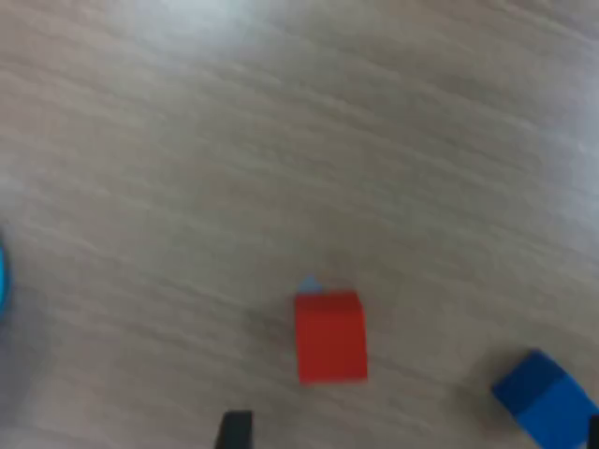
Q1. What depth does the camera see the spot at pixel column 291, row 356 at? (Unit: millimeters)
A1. about 231 mm

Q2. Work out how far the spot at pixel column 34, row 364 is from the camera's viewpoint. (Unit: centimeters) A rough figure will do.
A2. about 23 cm

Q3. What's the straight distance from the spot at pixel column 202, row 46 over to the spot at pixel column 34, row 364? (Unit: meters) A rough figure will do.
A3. about 0.14 m

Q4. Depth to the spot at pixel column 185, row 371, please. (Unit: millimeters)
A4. about 231 mm

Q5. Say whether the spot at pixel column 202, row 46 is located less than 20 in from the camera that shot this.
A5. yes

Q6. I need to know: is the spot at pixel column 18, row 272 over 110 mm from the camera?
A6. yes

